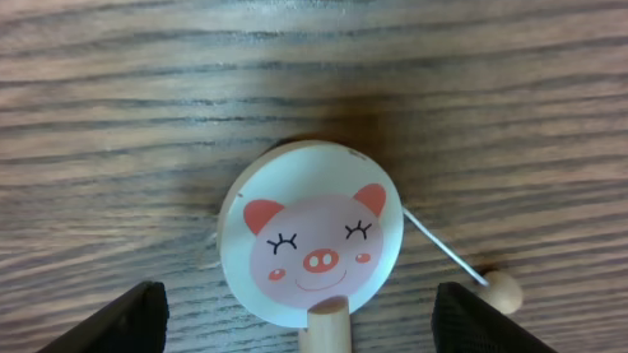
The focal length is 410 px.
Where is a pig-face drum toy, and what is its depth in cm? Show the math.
Position in the image: (345, 241)
Endpoints: (221, 259), (399, 202)
Span in pixels = sqrt((399 - 221)**2 + (259 - 202)**2) = 187 px
Real span ~ 4.7 cm
Distance from the camera = focal length * real span / span in pixels = 410 * 4.7 / 187 = 10.3 cm
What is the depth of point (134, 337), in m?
0.079
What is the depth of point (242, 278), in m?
0.104
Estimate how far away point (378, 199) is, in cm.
10.4
